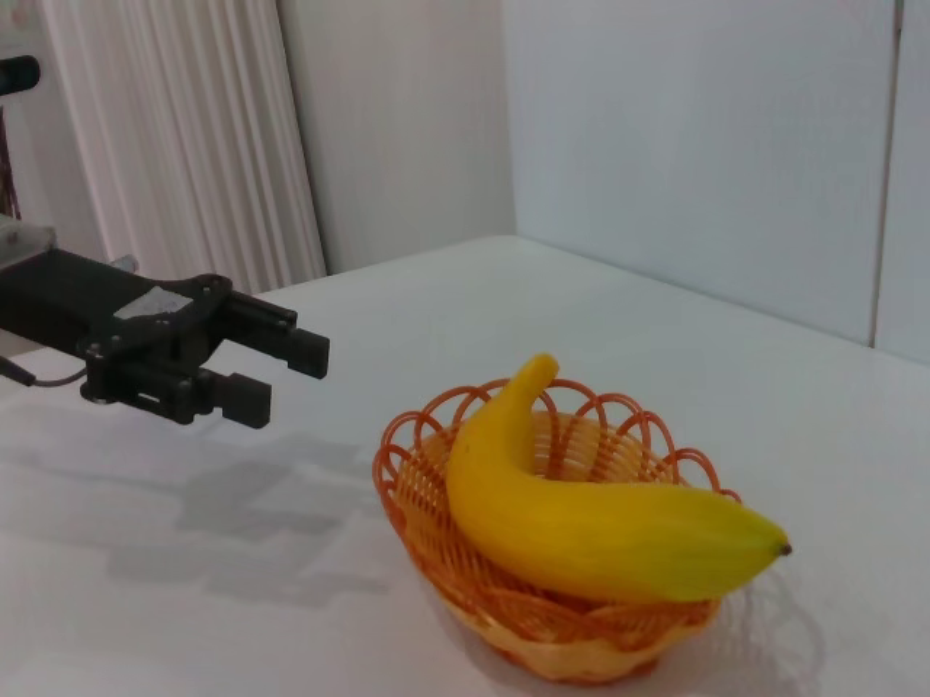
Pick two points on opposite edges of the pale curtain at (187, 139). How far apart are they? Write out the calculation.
Real size ≈ 37.0 cm
Edges: (81, 159), (296, 119)
Apparent size = √((296 − 81)² + (159 − 119)²) = 219 px
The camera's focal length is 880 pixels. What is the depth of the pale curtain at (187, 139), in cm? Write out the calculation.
Distance from the camera = focal length × real size ÷ apparent size = 880 × 37.0 ÷ 219 = 148.7 cm
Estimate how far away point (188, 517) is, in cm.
42.3
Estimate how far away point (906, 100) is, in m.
0.462
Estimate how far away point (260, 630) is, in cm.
33.9
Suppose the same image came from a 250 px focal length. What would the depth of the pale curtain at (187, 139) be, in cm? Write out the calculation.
Distance from the camera = focal length × real size ÷ apparent size = 250 × 37.0 ÷ 219 = 42.2 cm
